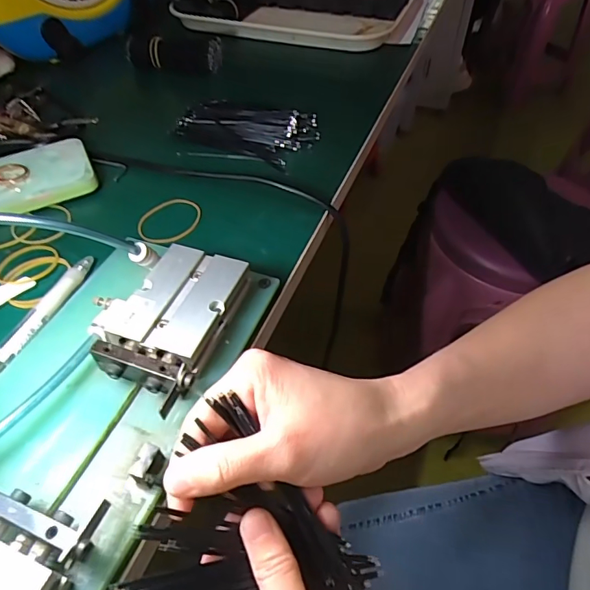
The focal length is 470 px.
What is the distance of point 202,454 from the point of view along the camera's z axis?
0.201 m

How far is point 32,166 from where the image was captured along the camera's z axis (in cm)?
38.8

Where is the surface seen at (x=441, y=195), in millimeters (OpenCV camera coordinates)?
(224, -153, 716)

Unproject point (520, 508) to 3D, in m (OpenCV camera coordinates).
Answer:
(0.197, 0.186, 0.407)

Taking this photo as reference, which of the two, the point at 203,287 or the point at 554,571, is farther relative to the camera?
the point at 554,571

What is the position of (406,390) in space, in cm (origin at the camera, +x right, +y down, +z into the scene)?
(5.4, 4.6, 22.6)

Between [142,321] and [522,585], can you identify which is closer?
[142,321]

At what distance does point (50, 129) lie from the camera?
437 mm

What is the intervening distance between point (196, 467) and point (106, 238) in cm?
14.1

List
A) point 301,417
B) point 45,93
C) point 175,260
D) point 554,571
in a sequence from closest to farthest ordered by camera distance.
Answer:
1. point 301,417
2. point 175,260
3. point 554,571
4. point 45,93

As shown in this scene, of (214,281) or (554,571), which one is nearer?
(214,281)

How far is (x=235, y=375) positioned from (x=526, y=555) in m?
0.325

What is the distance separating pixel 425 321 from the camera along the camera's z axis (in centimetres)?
85.5

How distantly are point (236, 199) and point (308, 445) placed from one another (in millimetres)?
230

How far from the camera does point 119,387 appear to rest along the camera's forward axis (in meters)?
0.255

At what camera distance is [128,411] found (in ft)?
0.810

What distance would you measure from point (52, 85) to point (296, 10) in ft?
1.096

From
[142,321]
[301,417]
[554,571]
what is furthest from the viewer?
[554,571]

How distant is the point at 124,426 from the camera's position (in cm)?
24.2

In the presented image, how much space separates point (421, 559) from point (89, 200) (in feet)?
1.337

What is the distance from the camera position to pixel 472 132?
165.7 cm

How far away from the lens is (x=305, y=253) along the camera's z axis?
13.15 inches

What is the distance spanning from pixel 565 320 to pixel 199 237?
0.828ft
